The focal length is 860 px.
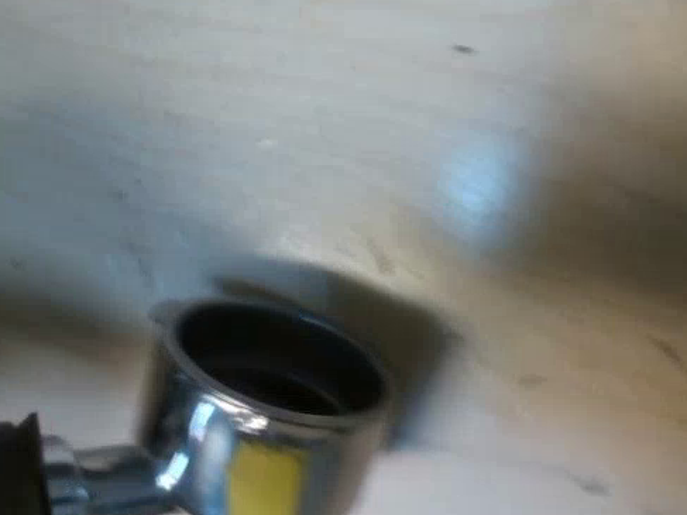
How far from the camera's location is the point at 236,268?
0.797 feet

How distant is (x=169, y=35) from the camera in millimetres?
240

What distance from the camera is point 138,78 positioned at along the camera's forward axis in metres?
0.244

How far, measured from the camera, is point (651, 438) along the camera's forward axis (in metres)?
0.219

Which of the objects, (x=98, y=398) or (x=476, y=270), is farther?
(x=98, y=398)

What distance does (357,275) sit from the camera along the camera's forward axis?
9.22 inches

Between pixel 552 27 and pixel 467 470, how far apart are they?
11.8 centimetres

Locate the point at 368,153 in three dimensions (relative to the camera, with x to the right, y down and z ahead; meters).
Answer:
(0.007, -0.028, 0.229)

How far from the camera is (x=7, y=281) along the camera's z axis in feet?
0.860

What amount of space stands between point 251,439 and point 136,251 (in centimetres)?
9.1

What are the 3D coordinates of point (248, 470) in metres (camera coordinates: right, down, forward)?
(-0.020, 0.044, 0.180)

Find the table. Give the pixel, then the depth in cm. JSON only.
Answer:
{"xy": [480, 51], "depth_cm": 21.9}

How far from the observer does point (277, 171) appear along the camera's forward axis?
23.6 cm

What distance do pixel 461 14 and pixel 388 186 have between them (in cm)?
4.8

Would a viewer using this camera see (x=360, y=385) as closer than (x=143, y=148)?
Yes

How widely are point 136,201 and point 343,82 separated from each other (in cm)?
6.9

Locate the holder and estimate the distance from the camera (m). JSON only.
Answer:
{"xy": [268, 432], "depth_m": 0.178}

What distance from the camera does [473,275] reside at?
0.226m

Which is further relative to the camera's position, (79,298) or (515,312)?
(79,298)
